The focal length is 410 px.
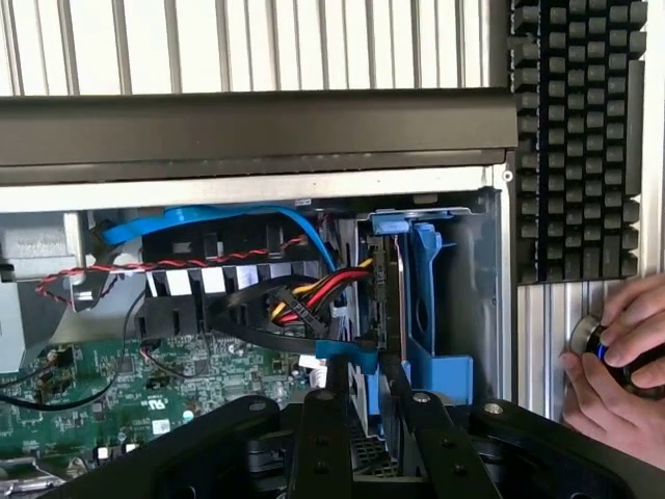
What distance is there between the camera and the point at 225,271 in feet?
0.814

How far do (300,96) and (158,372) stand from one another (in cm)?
25.7

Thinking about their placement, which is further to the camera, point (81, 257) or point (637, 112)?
point (637, 112)

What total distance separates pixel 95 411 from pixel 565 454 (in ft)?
1.145

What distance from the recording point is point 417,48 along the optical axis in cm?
35.3

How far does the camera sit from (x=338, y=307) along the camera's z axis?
257 mm

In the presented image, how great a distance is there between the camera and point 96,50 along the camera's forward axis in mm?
324

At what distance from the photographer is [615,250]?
35.7 centimetres

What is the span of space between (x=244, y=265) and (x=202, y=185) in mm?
81

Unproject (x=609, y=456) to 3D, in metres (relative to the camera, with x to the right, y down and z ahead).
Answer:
(0.056, 0.041, 0.082)

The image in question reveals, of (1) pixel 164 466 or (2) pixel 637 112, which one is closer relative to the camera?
(1) pixel 164 466

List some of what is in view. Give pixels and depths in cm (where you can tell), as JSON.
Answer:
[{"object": "blue cable", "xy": [221, 212]}, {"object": "disk", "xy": [382, 301], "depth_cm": 20.5}]

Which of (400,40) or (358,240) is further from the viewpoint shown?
(400,40)

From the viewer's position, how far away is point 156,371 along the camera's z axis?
329 mm

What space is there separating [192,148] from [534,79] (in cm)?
29.1

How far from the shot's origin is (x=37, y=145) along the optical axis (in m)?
0.164

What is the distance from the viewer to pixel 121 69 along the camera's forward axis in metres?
0.327

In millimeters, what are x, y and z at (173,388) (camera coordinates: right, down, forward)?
(-130, 110, 332)
